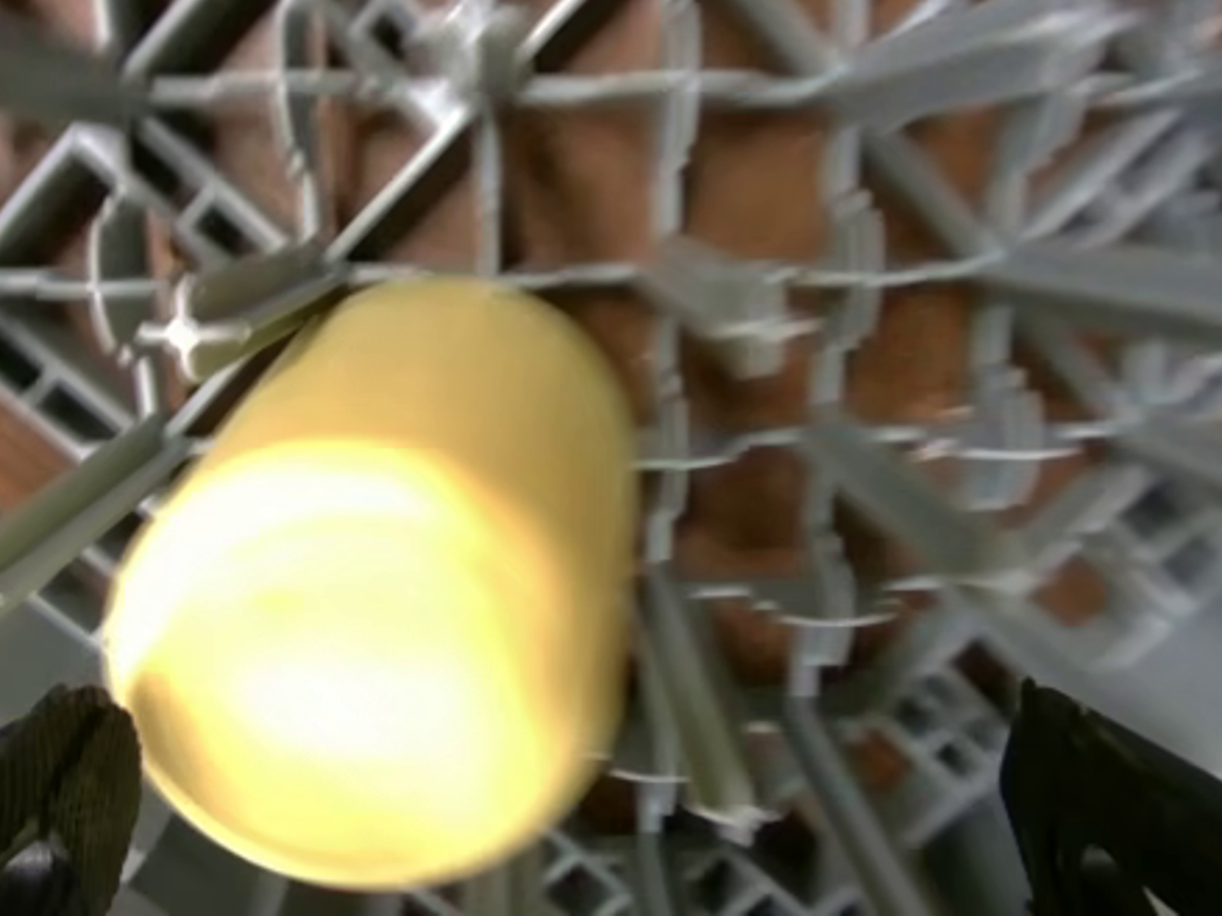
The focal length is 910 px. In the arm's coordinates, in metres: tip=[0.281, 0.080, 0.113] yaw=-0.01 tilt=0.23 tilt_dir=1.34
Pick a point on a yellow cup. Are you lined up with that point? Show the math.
Yellow cup: at (377, 583)
Spot straight below the gripper: (561, 708)
Gap right in the image ~ -0.019 m
Gap up in the image ~ 0.016 m
Image right, in the arm's axes = (cos(yaw), sin(yaw)) = (cos(-0.01), sin(-0.01)) = (1.000, -0.010)
Image up, in the arm's axes = (-sin(yaw), cos(yaw)) = (0.010, 1.000)
Move = gap right * image right + gap up * image up = -0.019 * (1.000, -0.010) + 0.016 * (0.010, 1.000) = (-0.019, 0.016) m
Target = tip + move = (0.281, 0.080) + (-0.019, 0.016) = (0.262, 0.096) m
Length of the move = sqrt((-0.019)**2 + 0.016**2) = 0.025 m
Lined up (within 0.02 m)? 0.025 >= 0.02, so no
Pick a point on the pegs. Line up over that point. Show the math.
Pegs: at (57, 533)
Spot straight below the gripper: (561, 708)
Gap right in the image ~ -0.078 m
Gap up in the image ~ 0.003 m
Image right, in the arm's axes = (cos(yaw), sin(yaw)) = (cos(-0.01), sin(-0.01)) = (1.000, -0.010)
Image up, in the arm's axes = (-sin(yaw), cos(yaw)) = (0.010, 1.000)
Move = gap right * image right + gap up * image up = -0.078 * (1.000, -0.010) + 0.003 * (0.010, 1.000) = (-0.078, 0.004) m
Target = tip + move = (0.281, 0.080) + (-0.078, 0.004) = (0.203, 0.084) m
Length of the move = sqrt((-0.078)**2 + 0.004**2) = 0.078 m
Lined up to begin with (within 0.02 m)? 0.078 >= 0.02, so no
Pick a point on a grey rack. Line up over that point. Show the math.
Grey rack: at (936, 277)
Spot straight below the gripper: (561, 708)
Gap right in the image ~ 0.087 m
Gap up in the image ~ 0.041 m
Image right, in the arm's axes = (cos(yaw), sin(yaw)) = (cos(-0.01), sin(-0.01)) = (1.000, -0.010)
Image up, in the arm's axes = (-sin(yaw), cos(yaw)) = (0.010, 1.000)
Move = gap right * image right + gap up * image up = 0.087 * (1.000, -0.010) + 0.041 * (0.010, 1.000) = (0.087, 0.040) m
Target = tip + move = (0.281, 0.080) + (0.087, 0.040) = (0.368, 0.120) m
Length of the move = sqrt(0.087**2 + 0.040**2) = 0.096 m
Lined up to begin with (within 0.02 m)? 0.096 >= 0.02, so no
